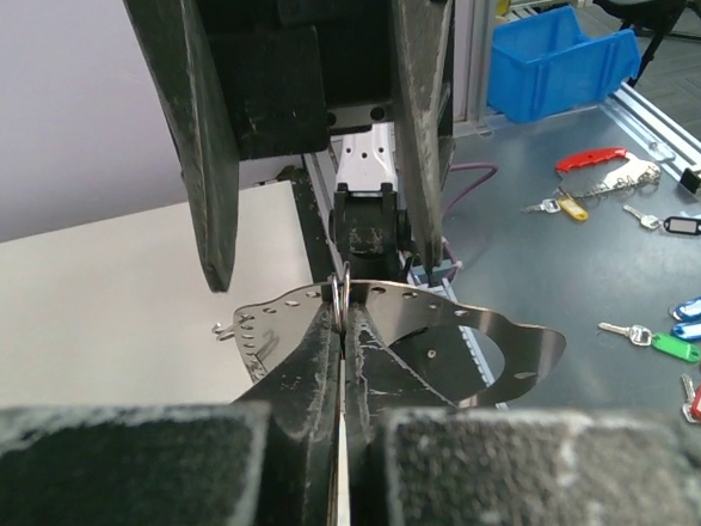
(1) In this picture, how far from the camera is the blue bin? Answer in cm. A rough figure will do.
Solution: 80 centimeters
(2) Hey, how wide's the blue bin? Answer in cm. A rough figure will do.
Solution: 24 centimeters
